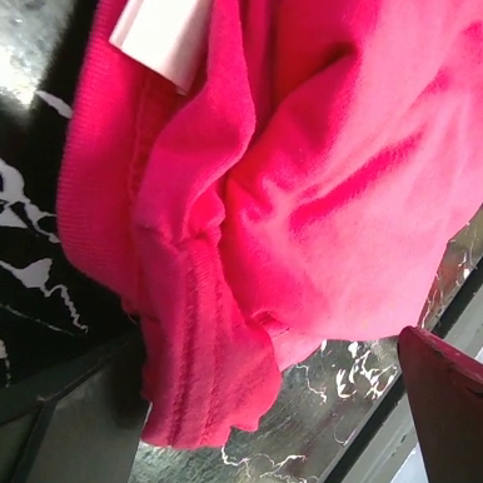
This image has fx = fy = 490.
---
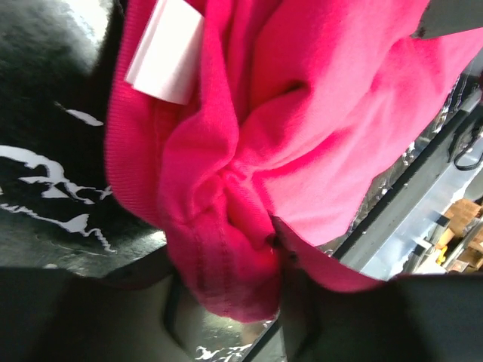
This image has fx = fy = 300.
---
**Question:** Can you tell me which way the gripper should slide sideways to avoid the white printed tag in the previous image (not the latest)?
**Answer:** right

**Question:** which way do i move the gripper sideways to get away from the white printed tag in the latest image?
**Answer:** right

